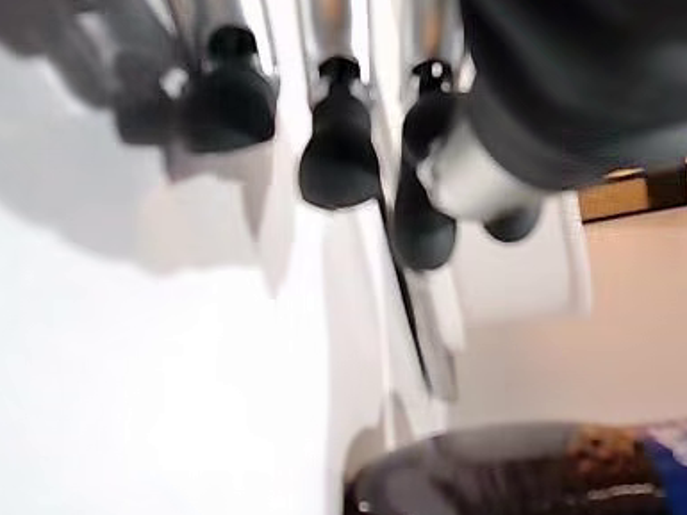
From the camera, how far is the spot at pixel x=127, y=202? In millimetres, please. 68
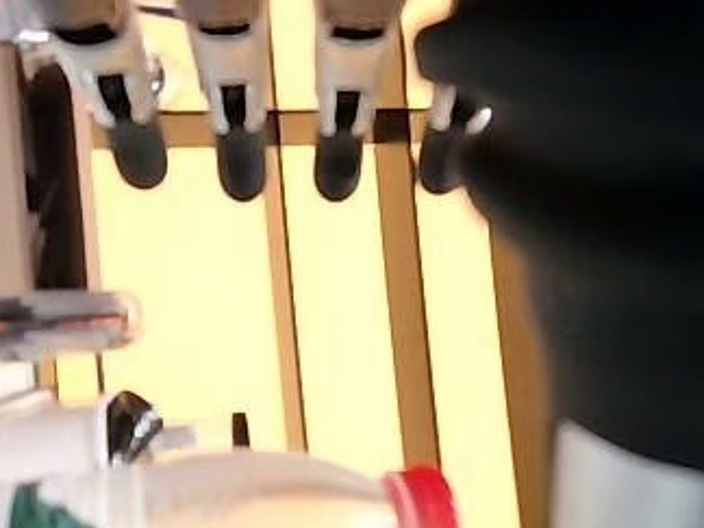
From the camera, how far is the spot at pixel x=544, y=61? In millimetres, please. 56
